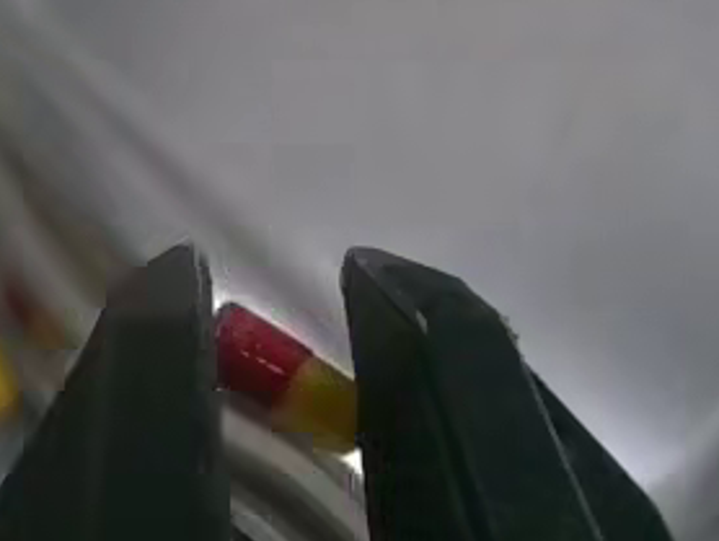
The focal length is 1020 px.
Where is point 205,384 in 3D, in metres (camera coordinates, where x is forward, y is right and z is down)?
(0.073, -0.011, 0.008)

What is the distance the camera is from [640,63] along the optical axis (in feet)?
0.694

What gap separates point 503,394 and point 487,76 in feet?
0.435

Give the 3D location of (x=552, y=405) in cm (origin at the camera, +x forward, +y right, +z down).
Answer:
(7.6, 1.3, 0.9)

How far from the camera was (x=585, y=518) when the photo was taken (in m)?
0.067

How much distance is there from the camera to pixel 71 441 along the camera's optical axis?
69mm

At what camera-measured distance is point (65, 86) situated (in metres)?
0.151

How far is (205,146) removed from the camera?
0.559 feet

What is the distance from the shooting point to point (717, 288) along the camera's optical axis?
0.625 feet

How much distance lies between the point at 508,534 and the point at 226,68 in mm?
131

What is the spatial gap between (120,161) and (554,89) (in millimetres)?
94

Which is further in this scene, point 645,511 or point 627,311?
point 627,311

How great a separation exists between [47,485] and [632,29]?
18.0 centimetres

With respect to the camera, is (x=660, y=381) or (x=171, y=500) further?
(x=660, y=381)

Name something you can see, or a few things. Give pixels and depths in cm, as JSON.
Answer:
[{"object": "red-yellow capsule", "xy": [283, 368], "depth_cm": 10.3}]

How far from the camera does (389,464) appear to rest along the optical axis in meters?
0.085

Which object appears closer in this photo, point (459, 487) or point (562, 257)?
point (459, 487)

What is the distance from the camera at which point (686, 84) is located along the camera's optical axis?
0.213m
